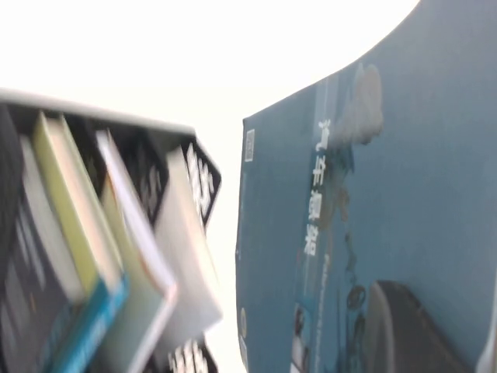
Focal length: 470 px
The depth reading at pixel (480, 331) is 3.9 inches.
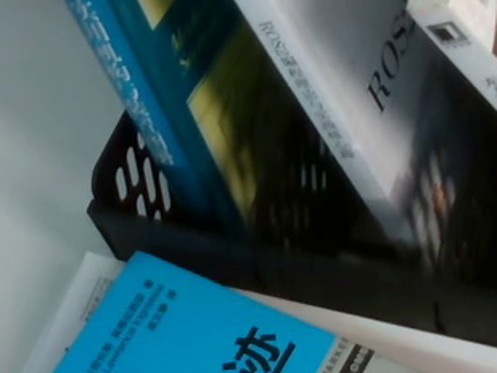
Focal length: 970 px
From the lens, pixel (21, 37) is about 27.4 inches away.
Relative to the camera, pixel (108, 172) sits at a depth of 18.5 inches.
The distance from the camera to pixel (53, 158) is 24.4 inches.
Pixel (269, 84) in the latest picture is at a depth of 18.6 inches.
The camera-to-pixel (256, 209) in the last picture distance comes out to 17.9 inches.
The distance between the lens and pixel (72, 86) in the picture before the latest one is 17.7 inches.
